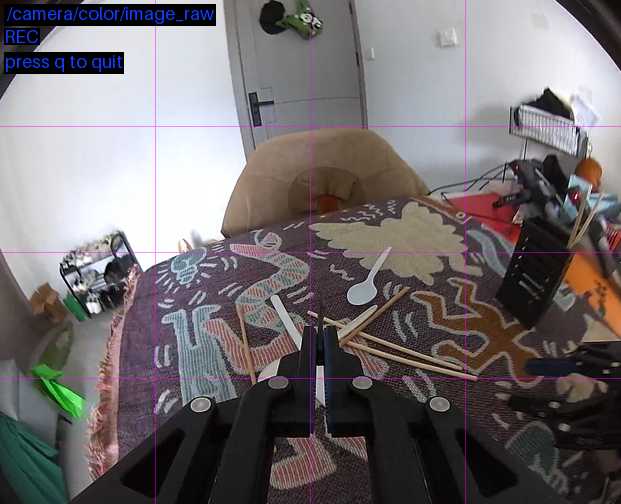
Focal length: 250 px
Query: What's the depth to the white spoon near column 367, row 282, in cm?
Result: 32.2 centimetres
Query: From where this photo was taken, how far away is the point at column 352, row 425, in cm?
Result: 6.2 centimetres
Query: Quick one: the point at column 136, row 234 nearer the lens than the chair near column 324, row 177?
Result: no
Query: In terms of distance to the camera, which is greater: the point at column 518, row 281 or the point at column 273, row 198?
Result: the point at column 273, row 198
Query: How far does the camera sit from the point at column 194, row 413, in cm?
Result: 5.9 centimetres
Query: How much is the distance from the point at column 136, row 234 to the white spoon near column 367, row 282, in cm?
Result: 179.3 centimetres
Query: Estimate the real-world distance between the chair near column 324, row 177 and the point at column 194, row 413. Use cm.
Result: 67.5 centimetres
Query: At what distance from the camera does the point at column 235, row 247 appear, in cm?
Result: 46.4 centimetres
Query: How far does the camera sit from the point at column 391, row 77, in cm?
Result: 116.6 centimetres
